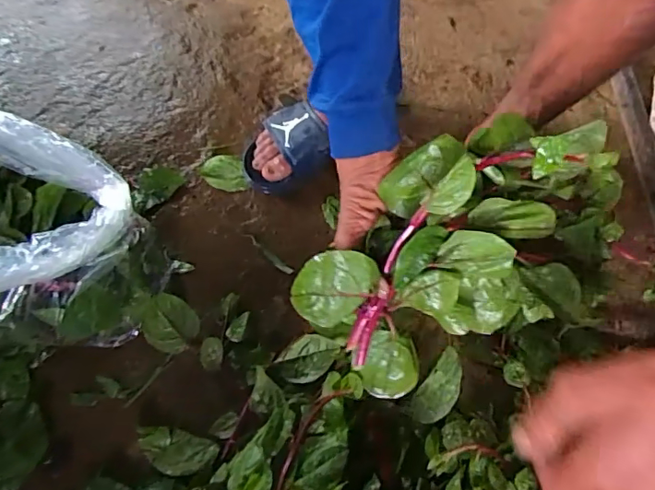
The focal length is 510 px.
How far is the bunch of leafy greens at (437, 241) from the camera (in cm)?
44.4
